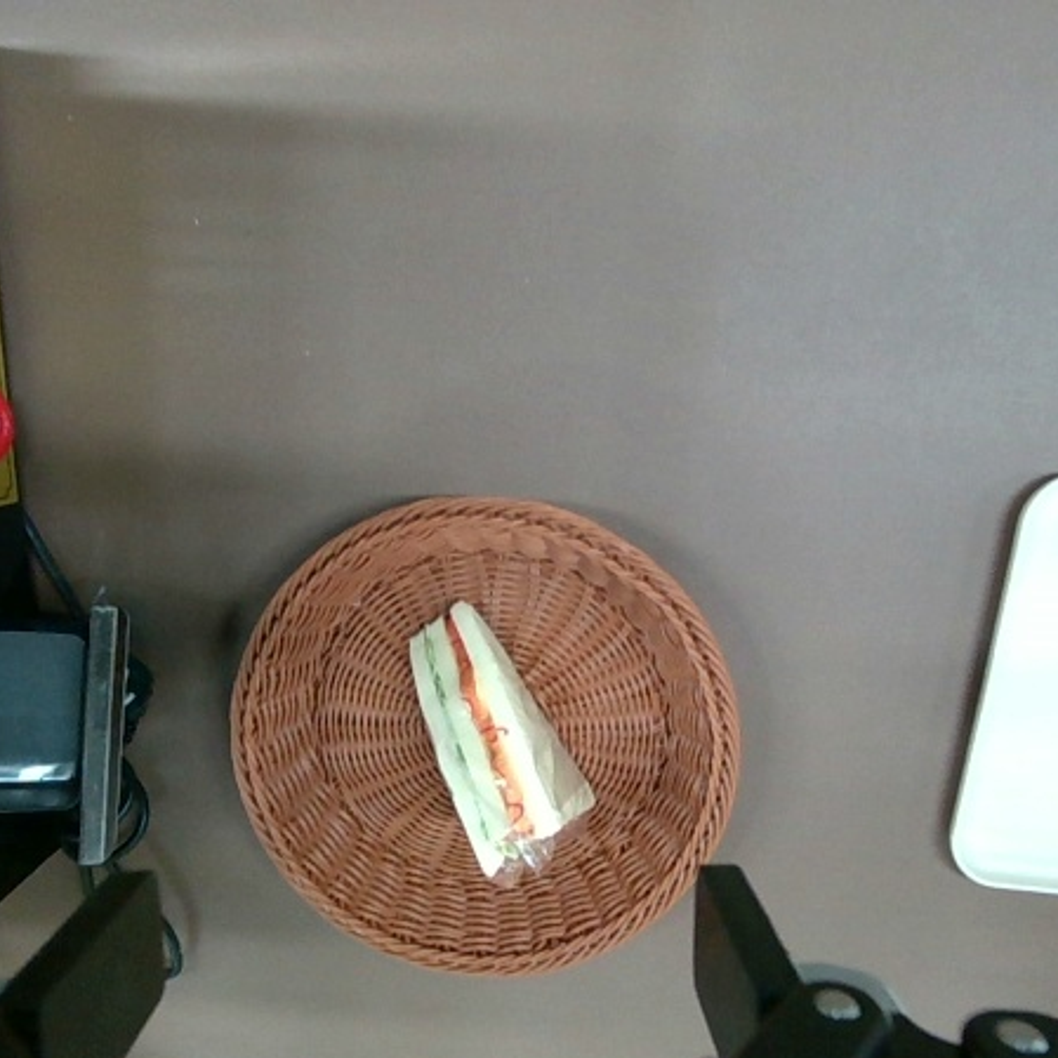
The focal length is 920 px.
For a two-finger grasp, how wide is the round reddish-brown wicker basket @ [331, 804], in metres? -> 0.291 metres
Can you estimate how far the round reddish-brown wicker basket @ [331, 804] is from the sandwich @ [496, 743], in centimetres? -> 15.6 centimetres
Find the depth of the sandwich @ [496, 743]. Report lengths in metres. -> 0.479 metres
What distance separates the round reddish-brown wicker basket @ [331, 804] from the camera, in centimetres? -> 57.5 centimetres
